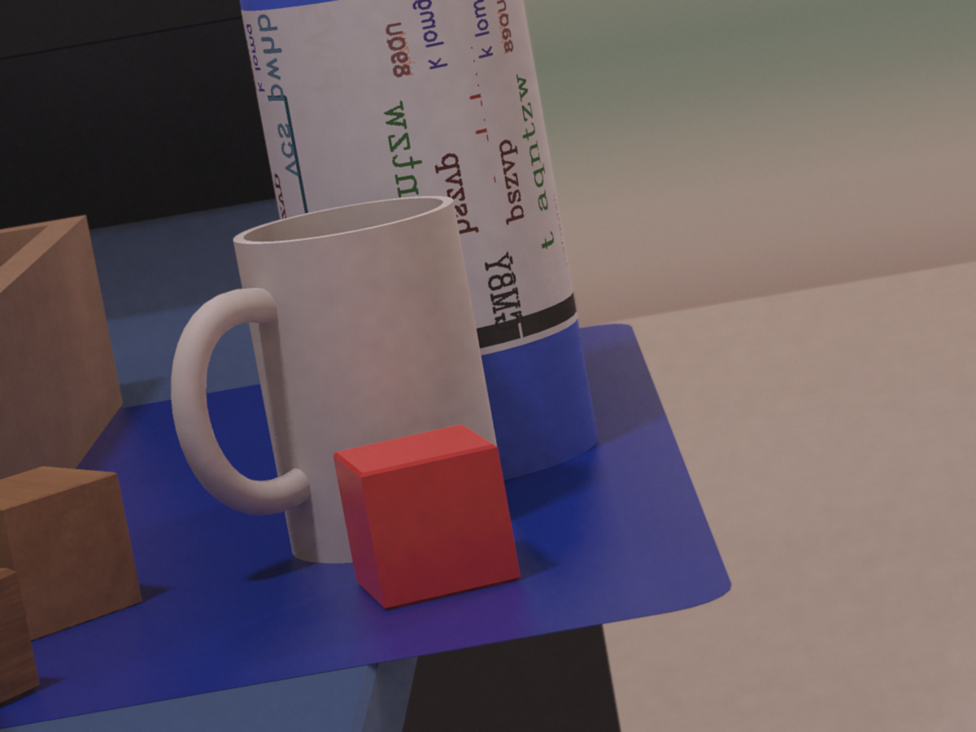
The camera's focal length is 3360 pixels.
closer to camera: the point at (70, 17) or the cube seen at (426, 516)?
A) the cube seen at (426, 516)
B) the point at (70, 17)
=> A
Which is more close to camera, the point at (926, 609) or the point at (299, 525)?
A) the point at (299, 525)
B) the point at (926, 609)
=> A
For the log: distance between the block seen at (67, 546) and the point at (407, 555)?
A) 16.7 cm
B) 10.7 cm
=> B
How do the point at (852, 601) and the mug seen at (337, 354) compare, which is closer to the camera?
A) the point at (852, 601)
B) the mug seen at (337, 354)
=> B
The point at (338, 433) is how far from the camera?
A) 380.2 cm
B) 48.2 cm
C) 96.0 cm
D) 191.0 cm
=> C
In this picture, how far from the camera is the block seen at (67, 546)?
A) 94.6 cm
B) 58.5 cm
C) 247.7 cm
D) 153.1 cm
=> A
